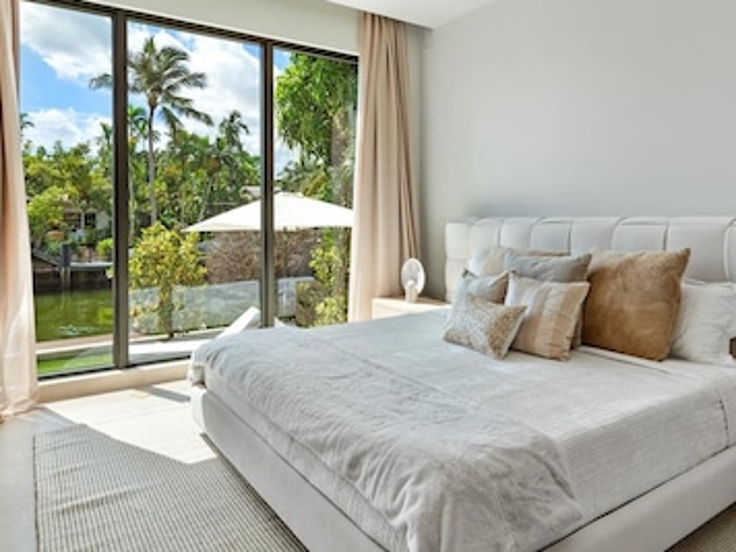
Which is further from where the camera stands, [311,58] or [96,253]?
[311,58]

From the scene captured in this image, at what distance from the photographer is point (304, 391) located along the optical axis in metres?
1.89

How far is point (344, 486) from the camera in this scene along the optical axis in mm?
1588

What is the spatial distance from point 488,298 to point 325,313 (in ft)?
7.06

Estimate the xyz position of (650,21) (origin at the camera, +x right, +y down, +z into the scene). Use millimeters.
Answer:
(1612, -1461, 2844)

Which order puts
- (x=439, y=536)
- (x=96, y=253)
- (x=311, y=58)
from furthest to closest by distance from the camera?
(x=311, y=58) → (x=96, y=253) → (x=439, y=536)

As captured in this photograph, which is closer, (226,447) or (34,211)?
(226,447)

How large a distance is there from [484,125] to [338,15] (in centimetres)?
150

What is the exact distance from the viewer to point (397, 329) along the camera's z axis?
278cm

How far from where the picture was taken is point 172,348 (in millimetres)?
3897

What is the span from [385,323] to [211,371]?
95 cm

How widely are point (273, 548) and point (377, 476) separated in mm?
754

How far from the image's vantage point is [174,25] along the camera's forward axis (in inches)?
140

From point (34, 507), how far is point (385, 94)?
357cm

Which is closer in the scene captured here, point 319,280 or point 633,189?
point 633,189

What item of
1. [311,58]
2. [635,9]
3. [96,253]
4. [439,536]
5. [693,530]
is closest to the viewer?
[439,536]

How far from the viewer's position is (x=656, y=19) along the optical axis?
2.82 metres

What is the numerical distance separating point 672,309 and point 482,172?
81.0 inches

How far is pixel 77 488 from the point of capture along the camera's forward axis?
2.35m

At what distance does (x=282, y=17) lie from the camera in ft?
12.5

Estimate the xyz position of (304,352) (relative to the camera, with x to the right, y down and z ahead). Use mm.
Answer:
(-271, 315, 2293)

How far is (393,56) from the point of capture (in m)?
4.35

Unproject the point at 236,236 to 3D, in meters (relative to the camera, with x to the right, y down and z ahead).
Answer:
(-1.01, -0.32, 4.03)
